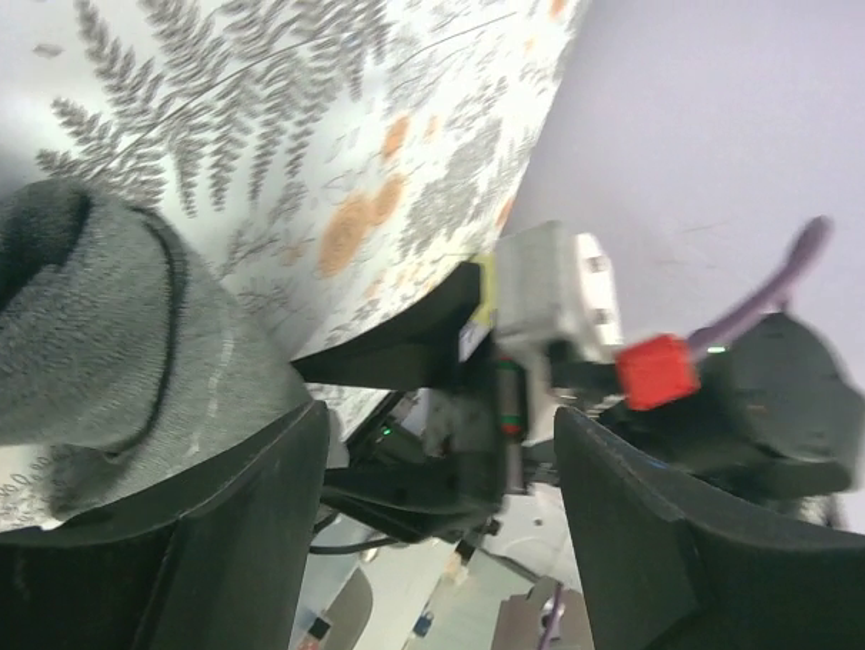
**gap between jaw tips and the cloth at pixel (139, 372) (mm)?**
79 millimetres

